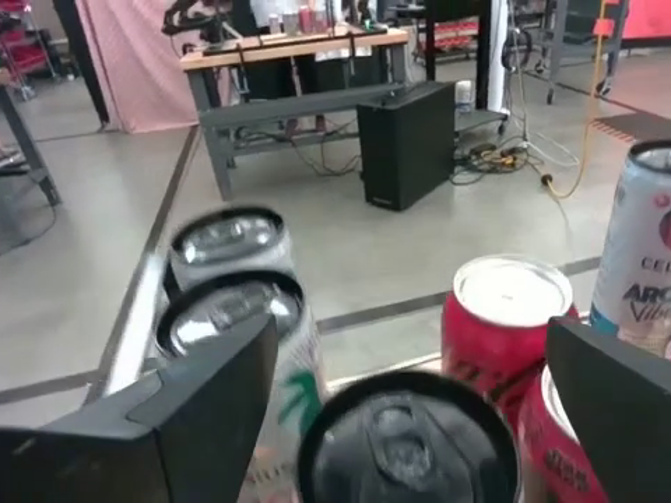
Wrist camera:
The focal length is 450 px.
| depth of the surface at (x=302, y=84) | 3.00 m |
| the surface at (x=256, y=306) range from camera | 0.16 m |
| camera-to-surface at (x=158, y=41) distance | 3.90 m |
